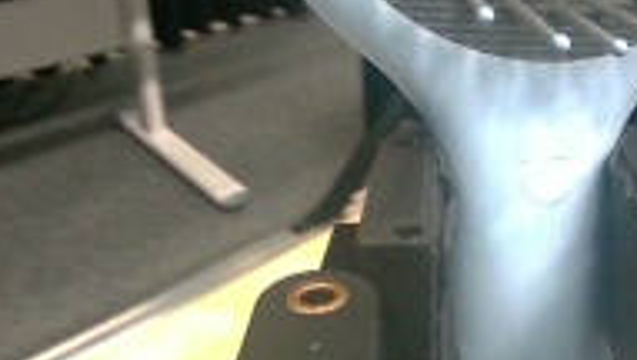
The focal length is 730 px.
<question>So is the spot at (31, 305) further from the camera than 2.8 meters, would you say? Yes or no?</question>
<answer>no</answer>
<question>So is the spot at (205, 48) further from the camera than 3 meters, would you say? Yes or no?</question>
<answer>no</answer>
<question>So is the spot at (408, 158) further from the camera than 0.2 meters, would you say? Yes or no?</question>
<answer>no</answer>
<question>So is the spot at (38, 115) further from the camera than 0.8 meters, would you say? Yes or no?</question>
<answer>yes</answer>
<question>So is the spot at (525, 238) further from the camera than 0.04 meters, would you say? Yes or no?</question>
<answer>yes</answer>
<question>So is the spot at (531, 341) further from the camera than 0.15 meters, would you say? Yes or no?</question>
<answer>no</answer>
